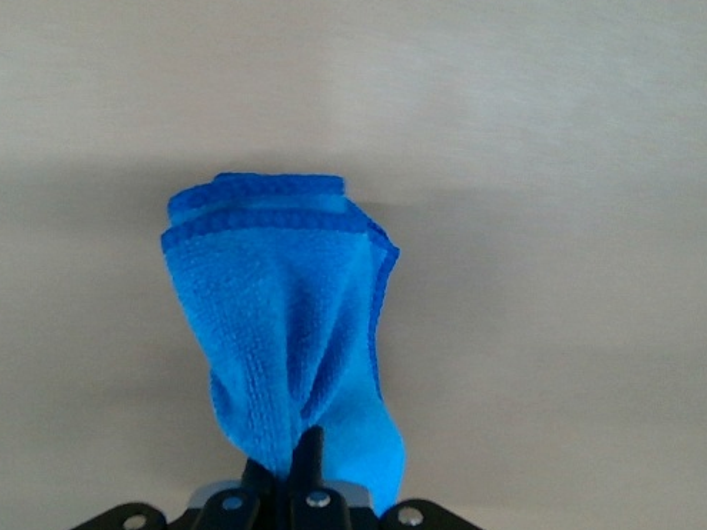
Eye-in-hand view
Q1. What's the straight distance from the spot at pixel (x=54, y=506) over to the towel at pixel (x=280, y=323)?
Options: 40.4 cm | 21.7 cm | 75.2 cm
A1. 21.7 cm

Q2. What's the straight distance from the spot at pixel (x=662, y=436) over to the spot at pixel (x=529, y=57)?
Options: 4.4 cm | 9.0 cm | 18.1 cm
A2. 18.1 cm

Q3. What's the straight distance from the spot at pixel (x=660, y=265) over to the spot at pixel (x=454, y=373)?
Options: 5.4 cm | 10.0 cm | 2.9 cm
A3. 10.0 cm

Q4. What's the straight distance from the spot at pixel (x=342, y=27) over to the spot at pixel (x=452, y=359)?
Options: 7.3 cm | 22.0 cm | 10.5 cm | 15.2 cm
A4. 15.2 cm

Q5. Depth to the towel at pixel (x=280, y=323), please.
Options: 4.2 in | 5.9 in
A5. 5.9 in

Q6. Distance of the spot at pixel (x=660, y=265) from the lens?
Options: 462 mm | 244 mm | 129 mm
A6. 244 mm

